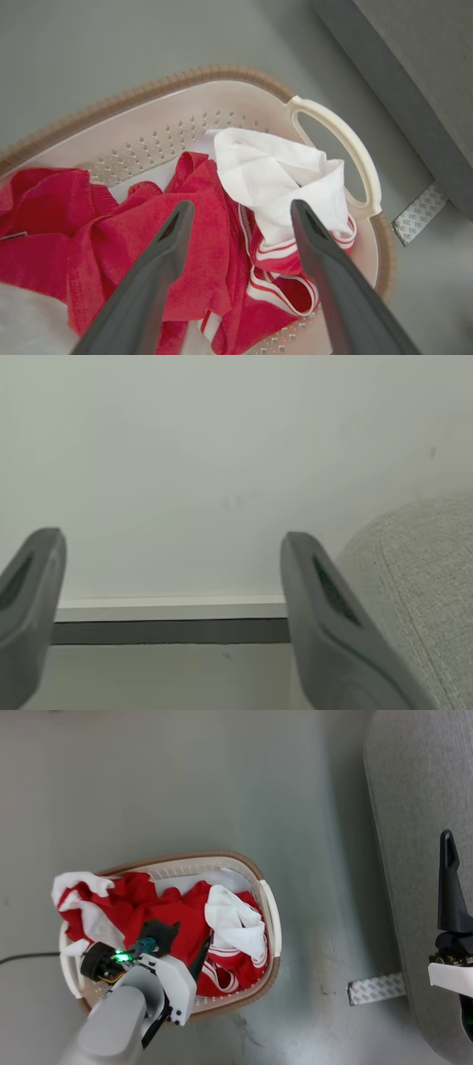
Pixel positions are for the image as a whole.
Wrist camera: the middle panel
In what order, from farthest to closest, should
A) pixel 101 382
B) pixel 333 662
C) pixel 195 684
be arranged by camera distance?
pixel 195 684 → pixel 101 382 → pixel 333 662

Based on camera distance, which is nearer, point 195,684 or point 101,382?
point 101,382

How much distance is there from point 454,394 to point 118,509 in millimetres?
361

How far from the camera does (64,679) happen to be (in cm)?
65.4

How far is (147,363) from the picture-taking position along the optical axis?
513 mm

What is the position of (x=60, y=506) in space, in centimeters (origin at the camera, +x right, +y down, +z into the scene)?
(-19.7, -2.9, 59.3)

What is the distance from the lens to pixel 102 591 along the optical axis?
0.658 m

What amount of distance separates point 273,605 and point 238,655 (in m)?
0.082

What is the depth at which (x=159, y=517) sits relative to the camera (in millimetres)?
605

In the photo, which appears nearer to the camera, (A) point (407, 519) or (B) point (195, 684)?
(A) point (407, 519)

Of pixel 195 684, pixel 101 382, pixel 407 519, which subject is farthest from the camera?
pixel 195 684

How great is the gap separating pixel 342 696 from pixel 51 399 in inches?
20.19

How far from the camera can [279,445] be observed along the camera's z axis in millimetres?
565

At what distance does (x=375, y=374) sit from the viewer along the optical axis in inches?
20.92

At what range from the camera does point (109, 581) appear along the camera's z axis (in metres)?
0.651

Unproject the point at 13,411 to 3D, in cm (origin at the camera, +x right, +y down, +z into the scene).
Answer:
(-22.8, -12.3, 53.1)

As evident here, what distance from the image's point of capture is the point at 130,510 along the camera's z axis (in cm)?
59.8

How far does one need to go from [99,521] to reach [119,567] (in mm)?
65

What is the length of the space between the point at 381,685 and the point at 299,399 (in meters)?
0.488

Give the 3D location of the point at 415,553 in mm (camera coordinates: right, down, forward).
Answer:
(94, 11, 305)

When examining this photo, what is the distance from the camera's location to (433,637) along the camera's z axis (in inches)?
10.08

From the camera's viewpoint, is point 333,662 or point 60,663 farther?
point 60,663

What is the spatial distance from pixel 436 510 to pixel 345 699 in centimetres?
27.3
